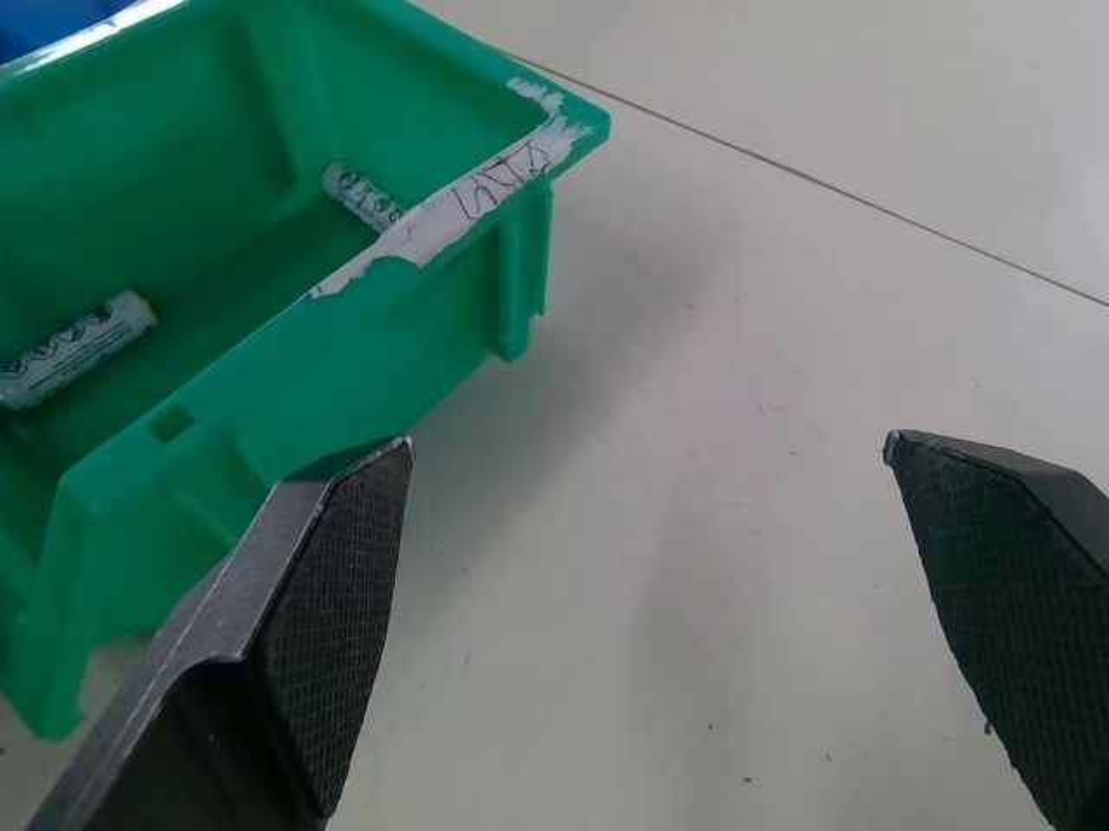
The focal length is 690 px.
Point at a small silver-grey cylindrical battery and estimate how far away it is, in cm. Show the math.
Location: (122, 319)
Opposite edges: (60, 333), (85, 373)
Apparent size = sqrt((85 - 60)^2 + (373 - 333)^2) = 47 px
Real size ≈ 1.5 cm
Depth = focal length * real size / apparent size = 690 * 1.5 / 47 = 22.0 cm
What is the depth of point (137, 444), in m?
0.131
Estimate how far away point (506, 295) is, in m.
0.198
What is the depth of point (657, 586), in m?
0.188
